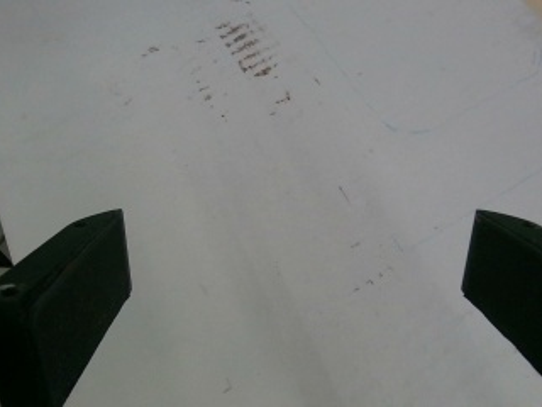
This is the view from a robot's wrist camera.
The depth of the surface at (410, 239) is 269 mm.
The z-distance from the camera to the surface at (439, 197) is 282 mm.
Seen from the camera, the surface at (456, 95) lies at a depth of 317 mm.
From the viewpoint of this photo, the surface at (166, 134) is 296 mm away.
Relative to the camera, the surface at (393, 126) sits at a depth of 304 mm.
The picture puts the surface at (16, 43) at a depth of 328 mm.
Along the camera's viewing axis, the surface at (293, 384) is 232 mm out.
